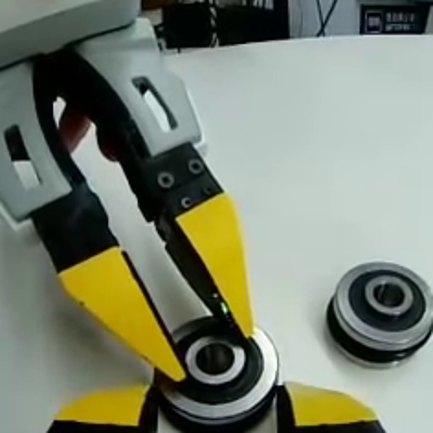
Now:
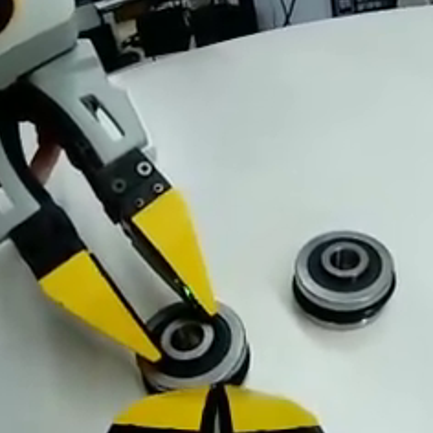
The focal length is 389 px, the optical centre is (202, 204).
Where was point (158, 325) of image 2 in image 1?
[183, 340]
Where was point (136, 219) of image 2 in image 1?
[181, 220]
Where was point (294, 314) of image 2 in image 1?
[326, 346]
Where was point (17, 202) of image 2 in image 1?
[45, 180]
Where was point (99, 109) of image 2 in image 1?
[151, 94]
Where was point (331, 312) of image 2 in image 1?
[367, 349]
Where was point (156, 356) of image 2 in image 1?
[180, 376]
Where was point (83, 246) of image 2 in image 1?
[115, 242]
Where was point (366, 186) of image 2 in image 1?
[403, 214]
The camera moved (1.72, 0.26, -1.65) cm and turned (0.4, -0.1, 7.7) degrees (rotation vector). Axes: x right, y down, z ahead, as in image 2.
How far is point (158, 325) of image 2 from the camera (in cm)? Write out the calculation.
Same point in image 1: (183, 340)
Lens distortion: too large to triangulate
Estimated depth ≈ 14.1 cm
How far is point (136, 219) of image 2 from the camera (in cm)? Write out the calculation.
Same point in image 1: (181, 220)
Lens distortion: small
Without the rotation = (181, 220) rotated by (-0.4, 0.1, -7.7) degrees = (184, 225)
Shift in x = 184 - 136 = 48 px
Pixels from centre = 184 - 202 = -18 px
Depth = (focal length * move right - pixels from centre * move ahead) / shift = (389 * 1.72 - (-18) * (-1.65)) / 48 = (669.08 - 29.7) / 48 = 639.38 / 48 = 13.3 cm
